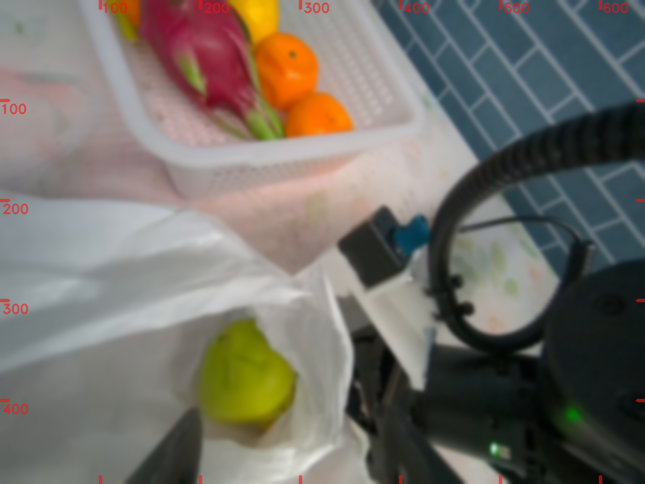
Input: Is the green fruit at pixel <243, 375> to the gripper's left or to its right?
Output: left
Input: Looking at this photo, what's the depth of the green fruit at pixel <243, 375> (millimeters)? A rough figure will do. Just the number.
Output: 167
